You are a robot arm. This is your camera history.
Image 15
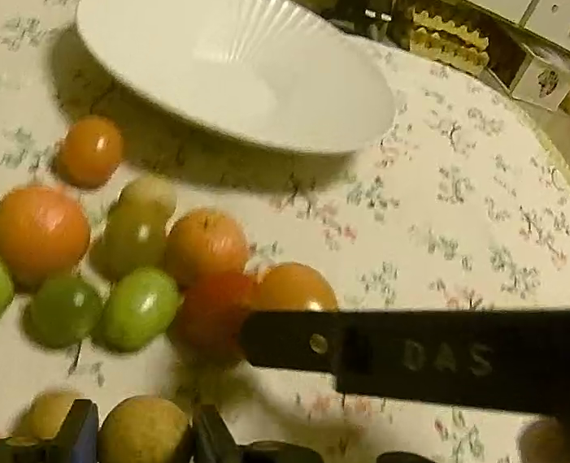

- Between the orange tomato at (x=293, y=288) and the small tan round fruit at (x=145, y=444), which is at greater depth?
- the orange tomato
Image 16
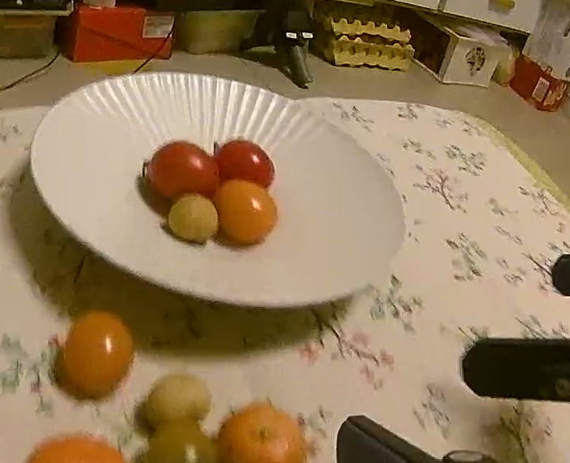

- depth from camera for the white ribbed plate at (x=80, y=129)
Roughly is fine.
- 328 mm
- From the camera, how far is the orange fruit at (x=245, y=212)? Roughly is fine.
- 323 mm
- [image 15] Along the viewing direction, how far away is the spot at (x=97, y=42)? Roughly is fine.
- 319 mm
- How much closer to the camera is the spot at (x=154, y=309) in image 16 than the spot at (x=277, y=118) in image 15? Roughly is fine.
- 97 mm
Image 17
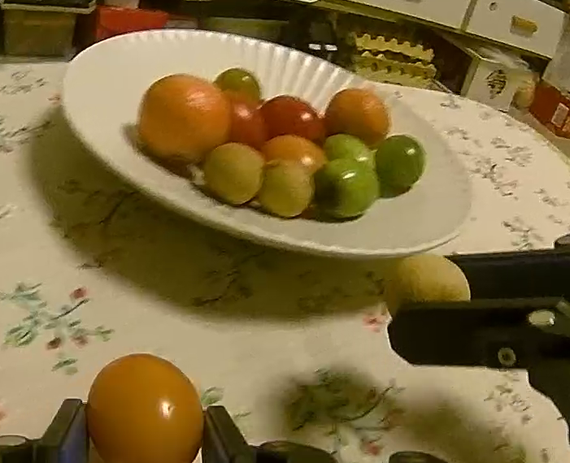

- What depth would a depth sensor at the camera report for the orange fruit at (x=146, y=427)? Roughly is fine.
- 131 mm
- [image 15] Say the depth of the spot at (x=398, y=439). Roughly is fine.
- 251 mm
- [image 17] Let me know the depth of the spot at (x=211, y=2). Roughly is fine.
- 1215 mm
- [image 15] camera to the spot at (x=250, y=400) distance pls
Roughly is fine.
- 238 mm
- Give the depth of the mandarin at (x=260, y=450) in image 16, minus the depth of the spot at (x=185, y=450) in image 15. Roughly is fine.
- 88 mm
